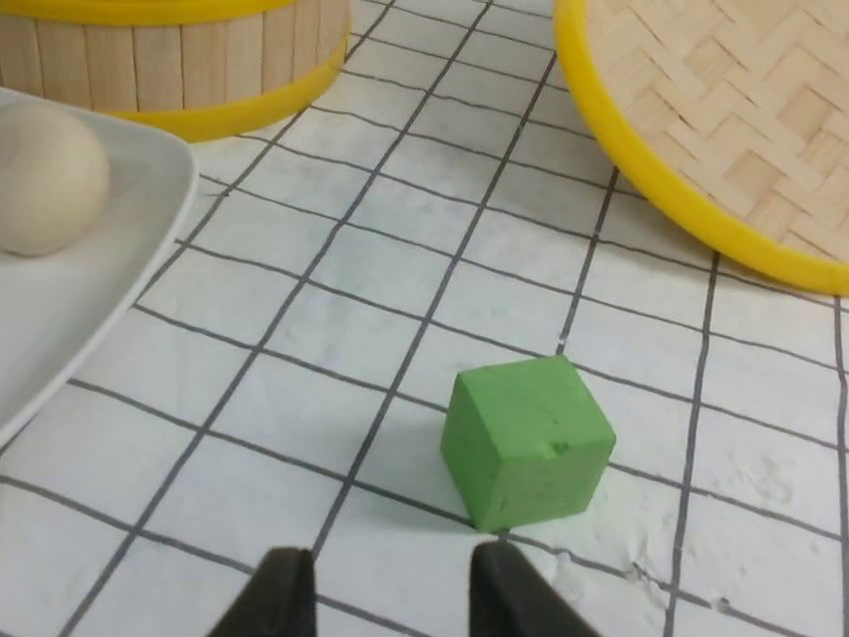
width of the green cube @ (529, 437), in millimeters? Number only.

50

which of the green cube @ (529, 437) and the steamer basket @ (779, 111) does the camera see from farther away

steamer basket

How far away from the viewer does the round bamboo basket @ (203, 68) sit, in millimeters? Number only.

370

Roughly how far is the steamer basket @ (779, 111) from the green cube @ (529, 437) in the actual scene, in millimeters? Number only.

258

